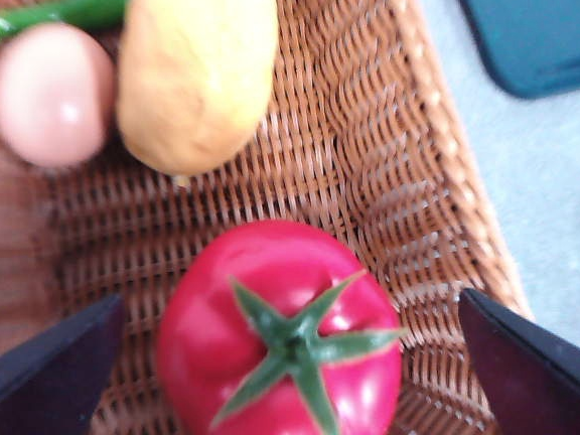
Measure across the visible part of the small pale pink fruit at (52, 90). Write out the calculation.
Physical span ≈ 5.6 cm
Opposite edges: (52, 23), (52, 167)
Apparent span = 167 − 23 = 144 px
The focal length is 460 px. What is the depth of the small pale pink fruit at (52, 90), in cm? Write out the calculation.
Depth = focal length × physical span ÷ apparent span = 460 × 5.6 ÷ 144 = 17.9 cm
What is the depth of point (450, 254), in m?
0.17
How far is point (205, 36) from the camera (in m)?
0.16
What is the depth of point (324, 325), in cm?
13.3
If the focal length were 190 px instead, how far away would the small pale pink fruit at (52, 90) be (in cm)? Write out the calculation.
Depth = focal length × physical span ÷ apparent span = 190 × 5.6 ÷ 144 = 7.4 cm
